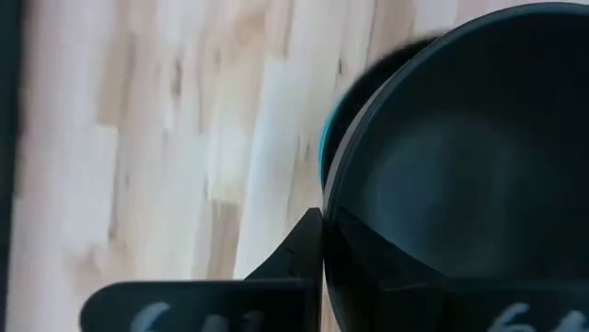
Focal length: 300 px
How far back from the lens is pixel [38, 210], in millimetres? 297 millimetres.
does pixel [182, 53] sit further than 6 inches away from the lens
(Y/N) Y.
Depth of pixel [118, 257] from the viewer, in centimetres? 30.3 centimetres.
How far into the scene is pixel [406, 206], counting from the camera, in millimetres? 144 millimetres.
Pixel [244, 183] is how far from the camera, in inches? 11.8 inches.
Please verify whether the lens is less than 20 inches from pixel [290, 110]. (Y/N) Y.
